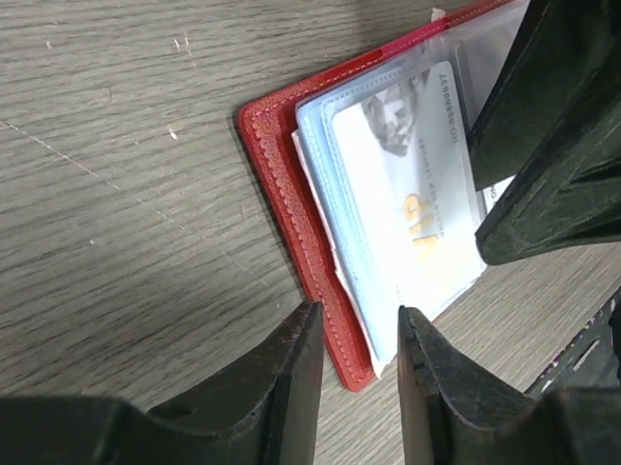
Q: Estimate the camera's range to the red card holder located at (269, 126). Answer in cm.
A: 14.7 centimetres
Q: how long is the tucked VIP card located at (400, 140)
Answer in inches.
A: 3.3 inches
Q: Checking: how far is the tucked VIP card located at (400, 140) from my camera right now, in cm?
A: 17.5 centimetres
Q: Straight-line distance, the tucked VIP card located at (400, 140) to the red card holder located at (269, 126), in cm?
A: 4.8 centimetres
